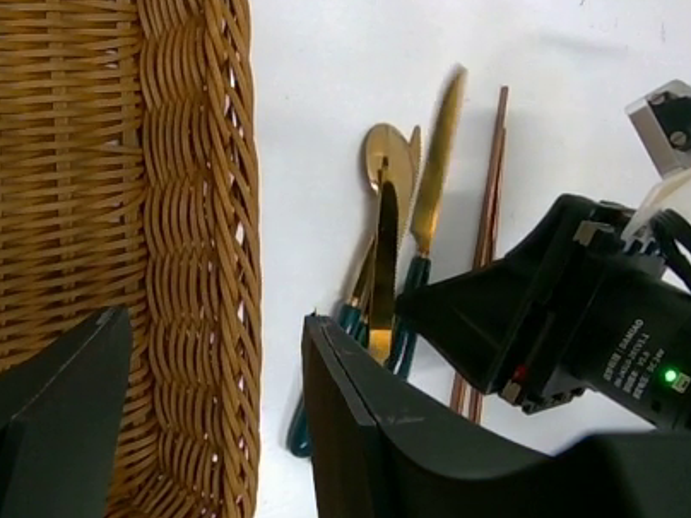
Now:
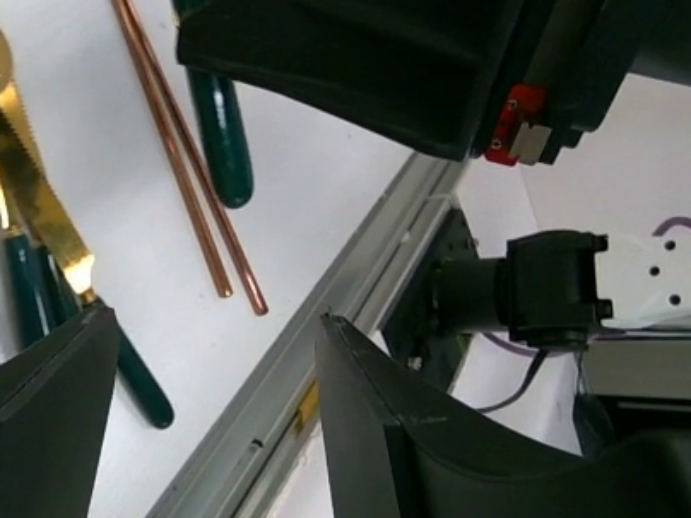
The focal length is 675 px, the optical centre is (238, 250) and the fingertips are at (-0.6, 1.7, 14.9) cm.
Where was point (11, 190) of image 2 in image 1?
[371, 267]
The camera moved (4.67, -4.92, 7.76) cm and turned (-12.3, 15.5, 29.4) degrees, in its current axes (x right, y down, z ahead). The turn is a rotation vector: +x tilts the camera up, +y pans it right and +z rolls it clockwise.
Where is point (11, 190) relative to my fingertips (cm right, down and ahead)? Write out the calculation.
Match in image 1: (371, 267)
Lens distortion: small
Without the rotation = (371, 267) rotated by (12.3, -15.5, -29.4) degrees = (149, 105)
Shift in x = 149 - 11 = 138 px
Pixels from centre = 149 - 238 = -89 px
Depth = (focal length · move right - pixels from centre · move ahead) / shift = (675 · 4.67 - (-89) · 7.76) / 138 = (3152.25 - (-690.64)) / 138 = 3842.89 / 138 = 27.8 cm
Right of the camera = (x - centre x) · depth / focal length = (11 - 238) · 27.8 / 675 = -9.3 cm
Down from the camera = (y - centre y) · depth / focal length = (190 - 250) · 27.8 / 675 = -2.5 cm
From the fingertips = (right, down, depth) - fingertips = (-9.3, -2.5, 27.8) - (-0.6, 1.7, 14.9) = (-8.7, -4.2, 12.9) cm
If I closed now, would that point be between the fingertips? no
